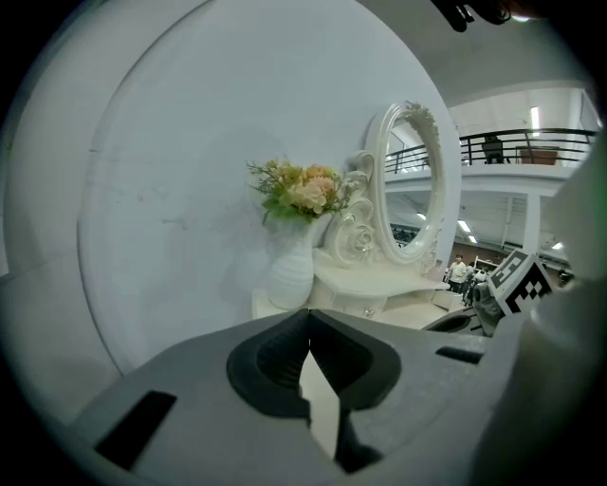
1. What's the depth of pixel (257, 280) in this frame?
34.5cm
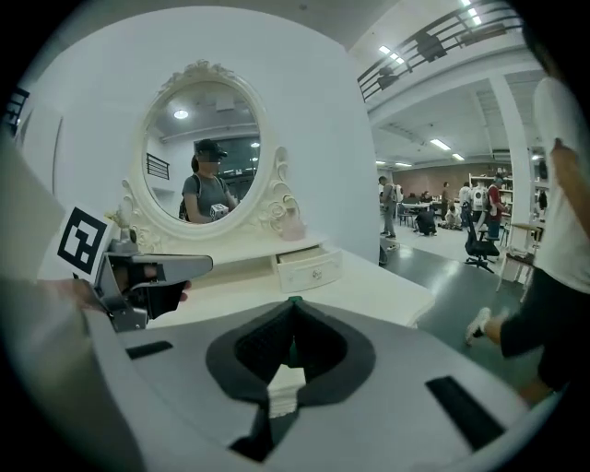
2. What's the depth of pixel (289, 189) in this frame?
47.8cm
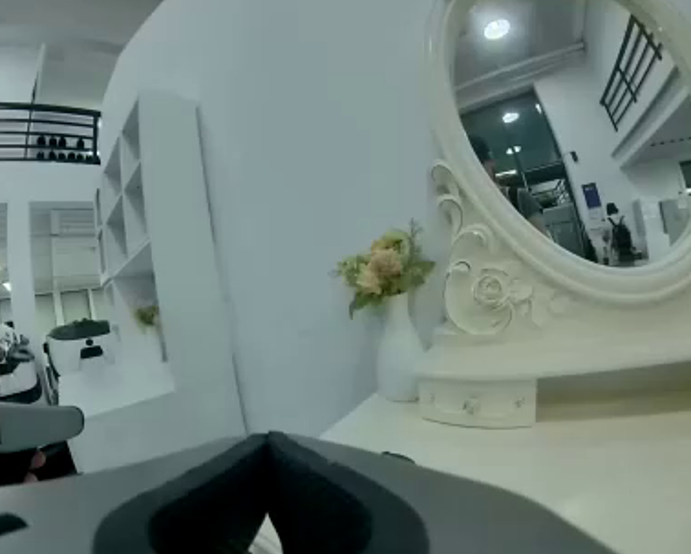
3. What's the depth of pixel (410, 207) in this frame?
57.4cm
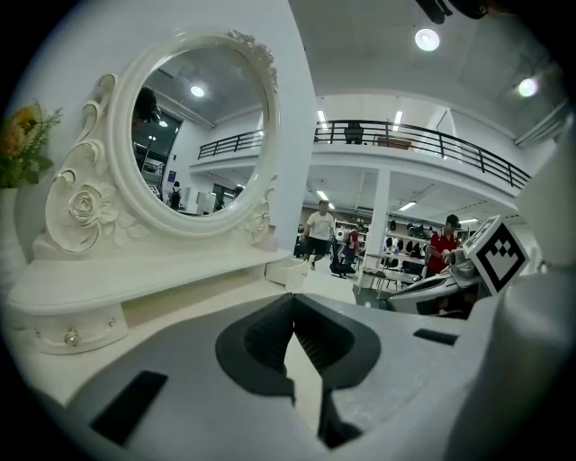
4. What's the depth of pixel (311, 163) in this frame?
285.0cm
